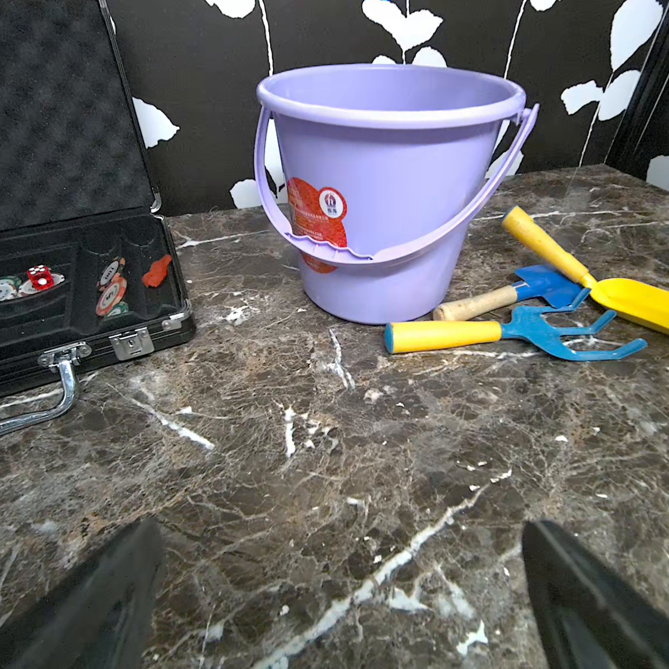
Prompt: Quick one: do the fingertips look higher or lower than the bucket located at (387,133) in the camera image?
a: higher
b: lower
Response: b: lower

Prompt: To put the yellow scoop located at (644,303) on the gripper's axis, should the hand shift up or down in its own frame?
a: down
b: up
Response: a: down

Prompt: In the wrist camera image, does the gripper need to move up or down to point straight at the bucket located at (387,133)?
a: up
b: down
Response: a: up

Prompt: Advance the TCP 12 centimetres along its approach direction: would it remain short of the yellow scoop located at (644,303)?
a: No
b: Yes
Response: b: Yes

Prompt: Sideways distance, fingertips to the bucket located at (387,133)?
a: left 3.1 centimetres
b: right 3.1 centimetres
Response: b: right 3.1 centimetres

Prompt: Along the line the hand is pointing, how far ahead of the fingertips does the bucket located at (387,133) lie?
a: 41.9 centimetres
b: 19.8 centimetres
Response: b: 19.8 centimetres

